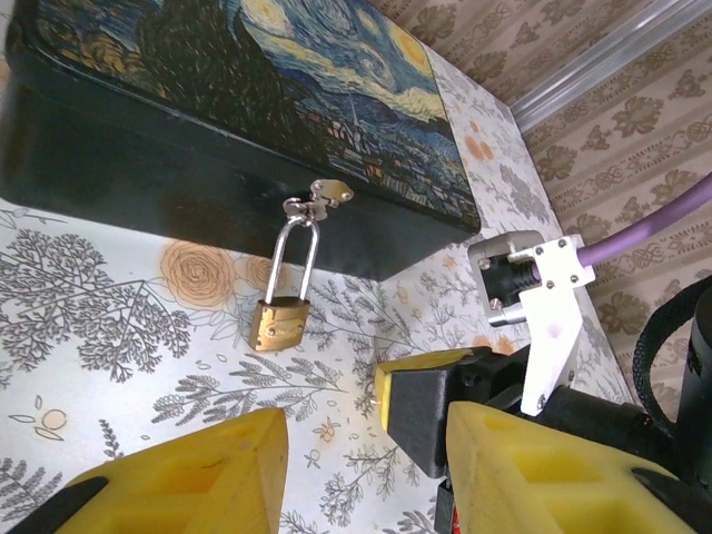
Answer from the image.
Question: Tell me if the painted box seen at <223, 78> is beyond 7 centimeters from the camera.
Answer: yes

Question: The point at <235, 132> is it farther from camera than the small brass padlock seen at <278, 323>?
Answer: no

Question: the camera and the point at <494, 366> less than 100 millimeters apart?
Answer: no

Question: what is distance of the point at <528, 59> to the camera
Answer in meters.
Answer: The camera is 0.706 meters from the point at <528, 59>.

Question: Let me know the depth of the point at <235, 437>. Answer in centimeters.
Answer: Around 7.7 centimeters.

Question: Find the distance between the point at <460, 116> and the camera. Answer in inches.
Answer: Around 23.2 inches.

